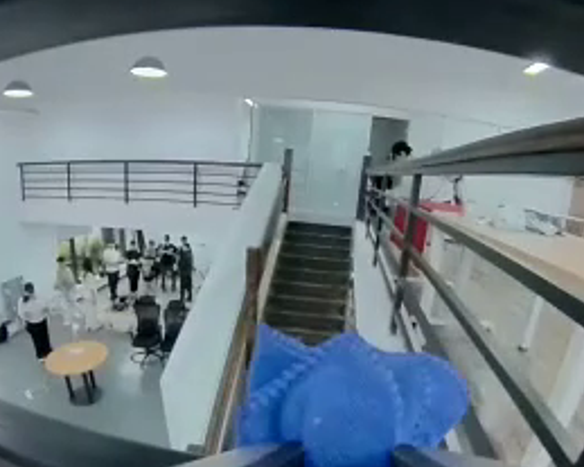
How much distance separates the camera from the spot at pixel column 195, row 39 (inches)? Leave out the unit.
216.4

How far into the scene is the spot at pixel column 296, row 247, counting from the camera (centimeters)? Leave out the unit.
544.8

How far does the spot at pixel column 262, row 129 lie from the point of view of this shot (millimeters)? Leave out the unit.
7435

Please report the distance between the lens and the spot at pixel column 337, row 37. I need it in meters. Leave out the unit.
5.147

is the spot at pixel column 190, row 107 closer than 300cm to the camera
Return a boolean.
False

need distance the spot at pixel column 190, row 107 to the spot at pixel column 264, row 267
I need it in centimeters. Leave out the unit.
362.1

